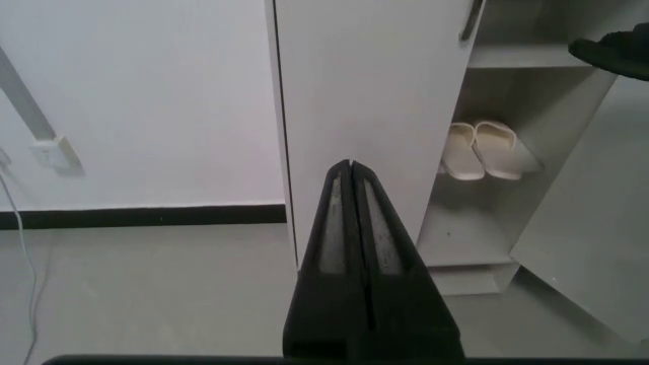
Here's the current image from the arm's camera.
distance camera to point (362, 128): 50 cm
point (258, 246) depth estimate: 97 cm
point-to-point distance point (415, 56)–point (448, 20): 5 cm
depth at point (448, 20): 41 cm
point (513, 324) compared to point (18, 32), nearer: point (18, 32)
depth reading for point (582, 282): 65 cm
